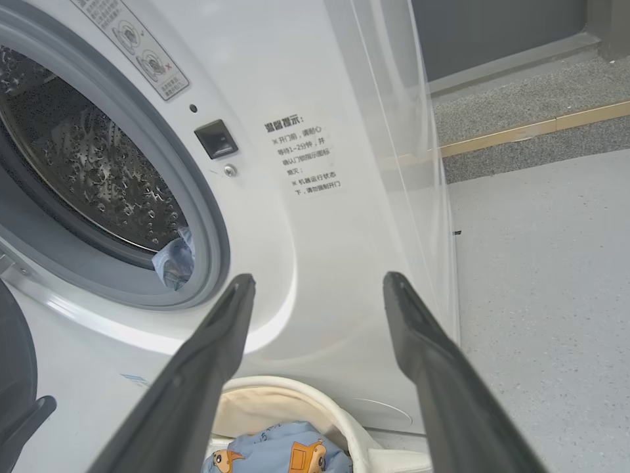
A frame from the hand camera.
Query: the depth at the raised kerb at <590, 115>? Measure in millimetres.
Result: 754 mm
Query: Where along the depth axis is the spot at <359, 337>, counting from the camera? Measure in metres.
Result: 0.313 m
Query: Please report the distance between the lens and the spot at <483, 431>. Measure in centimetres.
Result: 5.7 cm
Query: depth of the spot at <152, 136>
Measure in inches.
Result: 9.4 in
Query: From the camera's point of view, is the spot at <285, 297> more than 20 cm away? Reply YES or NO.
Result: YES
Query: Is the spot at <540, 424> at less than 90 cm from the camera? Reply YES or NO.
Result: YES
